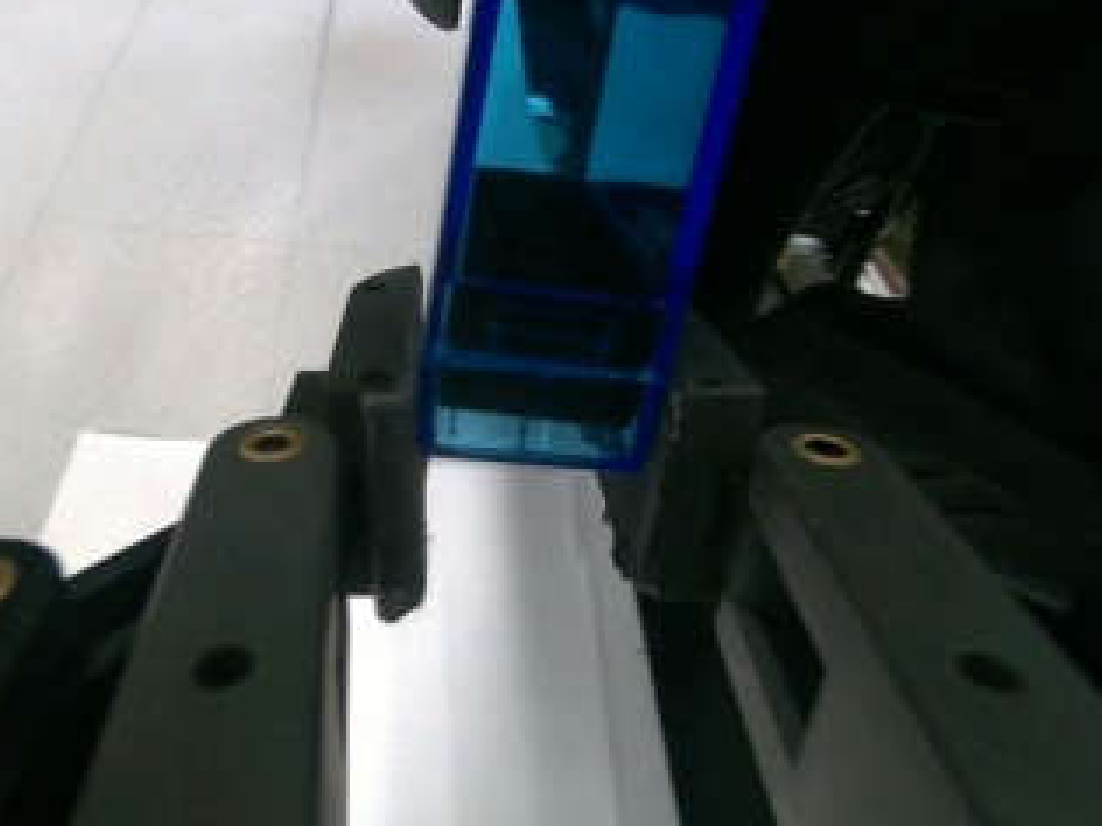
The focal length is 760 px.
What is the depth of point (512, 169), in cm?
8.8
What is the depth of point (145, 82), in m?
0.34
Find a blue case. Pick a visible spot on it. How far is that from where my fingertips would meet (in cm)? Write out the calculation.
Where the fingertips would meet: at (488, 373), depth ≈ 10.8 cm
Blue case: at (606, 68), depth ≈ 8.2 cm
Forward = object depth − fingertip depth = 8.2 − 10.8 = -2.6 cm
Right of the fingertips ≈ 1.2 cm
Down from the fingertips ≈ -3.2 cm
Distance = √(forward² + right² + down²) = √((-2.6)² + 1.2² + (-3.2)²) = 4.3 cm
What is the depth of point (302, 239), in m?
0.29
